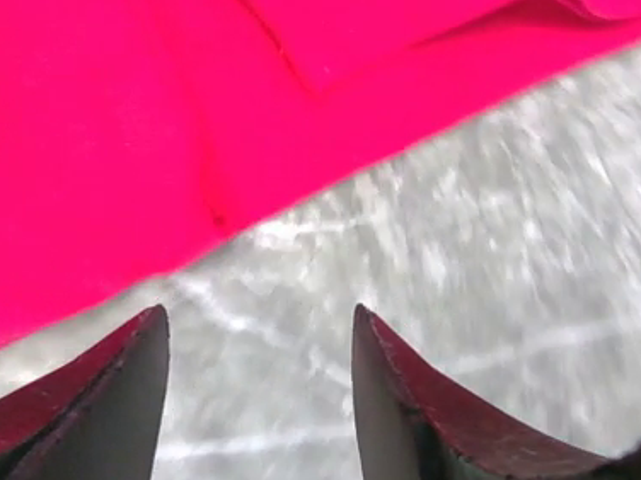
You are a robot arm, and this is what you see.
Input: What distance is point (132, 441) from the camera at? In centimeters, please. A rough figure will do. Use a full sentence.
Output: The depth of point (132, 441) is 11 centimeters.
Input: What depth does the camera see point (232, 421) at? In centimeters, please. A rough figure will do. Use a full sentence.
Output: Point (232, 421) sits 30 centimeters from the camera.
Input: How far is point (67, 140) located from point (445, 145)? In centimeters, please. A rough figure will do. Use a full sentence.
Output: The vector from point (67, 140) to point (445, 145) has a length of 16 centimeters.
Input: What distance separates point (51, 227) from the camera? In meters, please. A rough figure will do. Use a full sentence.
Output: Point (51, 227) is at a depth of 0.26 meters.
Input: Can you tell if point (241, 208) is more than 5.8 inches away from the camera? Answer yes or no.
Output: yes
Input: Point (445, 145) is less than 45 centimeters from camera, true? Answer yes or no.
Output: yes
